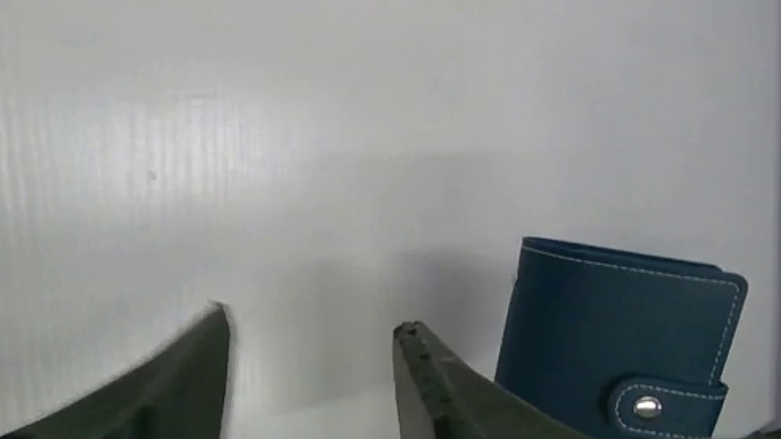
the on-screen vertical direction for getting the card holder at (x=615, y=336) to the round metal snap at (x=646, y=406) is down
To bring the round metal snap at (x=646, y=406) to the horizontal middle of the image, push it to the left.
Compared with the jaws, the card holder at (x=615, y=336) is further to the right in the image.
